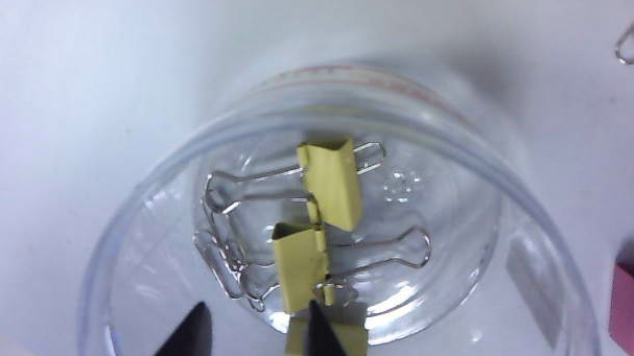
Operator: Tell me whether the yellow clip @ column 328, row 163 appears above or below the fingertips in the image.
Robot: The yellow clip @ column 328, row 163 appears above the fingertips in the image.
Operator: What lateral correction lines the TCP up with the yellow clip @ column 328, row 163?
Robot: The sideways correction needed to align the end effector with the yellow clip @ column 328, row 163 is 1.5 cm to the right.
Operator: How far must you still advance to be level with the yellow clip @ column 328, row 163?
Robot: Only counting the approach direction, the yellow clip @ column 328, row 163 is forward of the fingertip plane by 5.1 cm.
